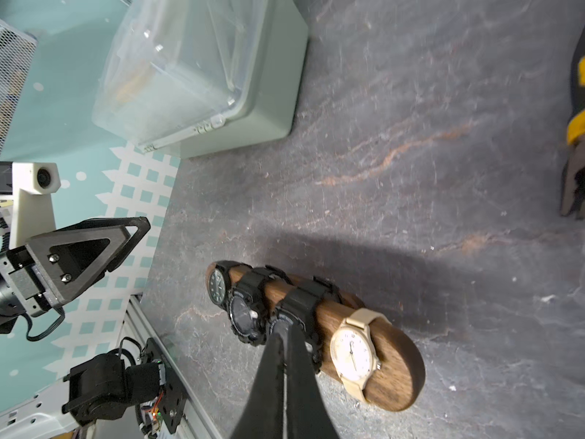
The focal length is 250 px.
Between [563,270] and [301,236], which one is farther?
[301,236]

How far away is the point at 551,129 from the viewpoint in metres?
0.203

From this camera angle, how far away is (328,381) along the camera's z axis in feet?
0.246

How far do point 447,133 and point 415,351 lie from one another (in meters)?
0.194

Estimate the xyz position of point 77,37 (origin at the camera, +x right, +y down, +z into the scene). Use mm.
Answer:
(-504, -396, 537)

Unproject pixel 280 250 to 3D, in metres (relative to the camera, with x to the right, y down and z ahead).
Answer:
(-0.019, 0.042, 0.364)

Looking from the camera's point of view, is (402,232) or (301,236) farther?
(301,236)

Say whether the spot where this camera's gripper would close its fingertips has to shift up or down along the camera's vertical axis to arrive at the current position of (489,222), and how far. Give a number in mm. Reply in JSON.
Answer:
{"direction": "up", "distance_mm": 46}

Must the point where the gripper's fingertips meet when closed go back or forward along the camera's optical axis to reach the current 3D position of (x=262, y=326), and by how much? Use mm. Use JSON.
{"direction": "forward", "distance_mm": 139}

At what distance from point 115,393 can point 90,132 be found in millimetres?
550

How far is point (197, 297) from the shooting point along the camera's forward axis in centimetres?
48.2

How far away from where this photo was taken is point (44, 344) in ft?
1.940

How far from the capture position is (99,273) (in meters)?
0.263

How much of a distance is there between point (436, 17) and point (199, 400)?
60.8cm

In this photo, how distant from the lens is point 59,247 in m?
0.237

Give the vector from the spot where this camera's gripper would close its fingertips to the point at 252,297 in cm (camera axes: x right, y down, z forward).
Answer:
(-3.5, 2.1, 13.8)

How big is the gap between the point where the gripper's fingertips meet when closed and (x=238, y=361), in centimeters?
32.7

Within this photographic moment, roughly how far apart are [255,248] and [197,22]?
28.8 centimetres

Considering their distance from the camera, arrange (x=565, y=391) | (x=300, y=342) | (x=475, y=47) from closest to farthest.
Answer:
(x=300, y=342)
(x=565, y=391)
(x=475, y=47)

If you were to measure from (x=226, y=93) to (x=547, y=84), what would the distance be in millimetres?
311

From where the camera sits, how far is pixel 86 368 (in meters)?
0.405

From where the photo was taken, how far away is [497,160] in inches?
8.70

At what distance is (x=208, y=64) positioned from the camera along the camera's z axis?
11.17 inches

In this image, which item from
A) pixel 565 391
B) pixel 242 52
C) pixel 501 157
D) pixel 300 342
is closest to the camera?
pixel 300 342

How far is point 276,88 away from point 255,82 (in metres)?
0.045

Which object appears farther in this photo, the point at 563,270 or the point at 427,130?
the point at 427,130

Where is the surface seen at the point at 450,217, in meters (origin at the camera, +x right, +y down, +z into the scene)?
(0.146, -0.002, 0.236)
